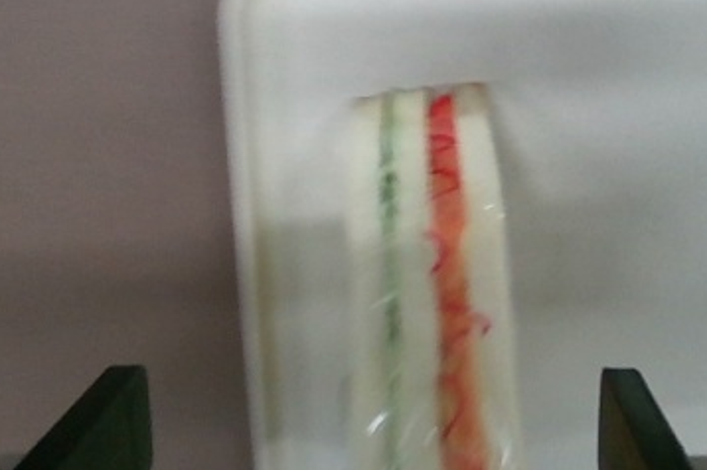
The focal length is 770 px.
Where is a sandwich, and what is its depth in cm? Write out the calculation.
Location: (437, 322)
Endpoints: (351, 335), (513, 330)
Apparent size = √((513 - 351)² + (335 - 330)²) = 162 px
Physical size ≈ 4.9 cm
Distance from the camera = focal length · physical size / apparent size = 770 · 4.9 / 162 = 23.3 cm
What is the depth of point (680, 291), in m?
0.303
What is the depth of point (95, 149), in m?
0.283
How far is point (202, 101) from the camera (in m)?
0.280
